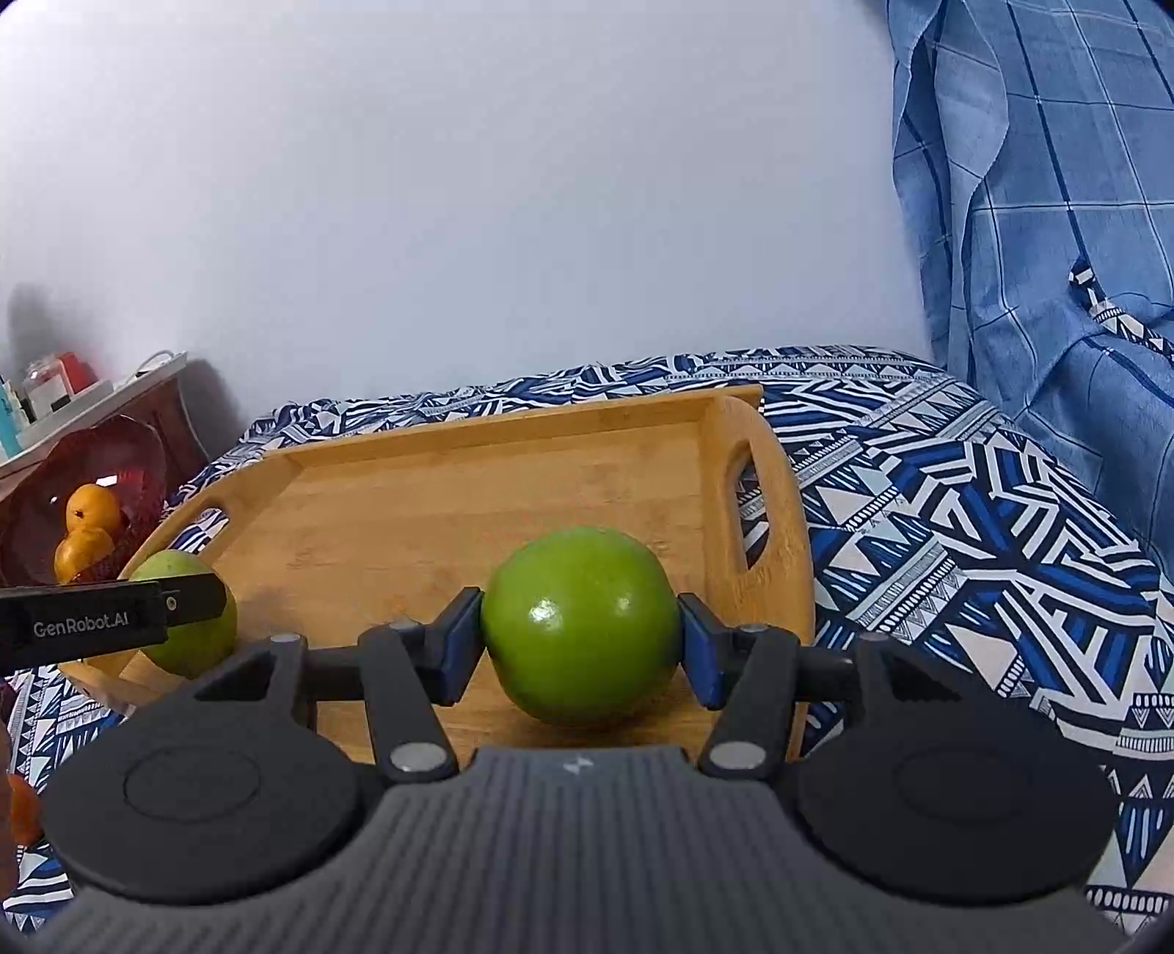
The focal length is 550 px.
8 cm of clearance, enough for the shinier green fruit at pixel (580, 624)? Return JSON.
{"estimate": true}

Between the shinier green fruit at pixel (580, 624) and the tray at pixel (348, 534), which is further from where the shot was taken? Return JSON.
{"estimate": "tray"}

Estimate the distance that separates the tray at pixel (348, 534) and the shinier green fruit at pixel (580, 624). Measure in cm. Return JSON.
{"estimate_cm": 22.4}

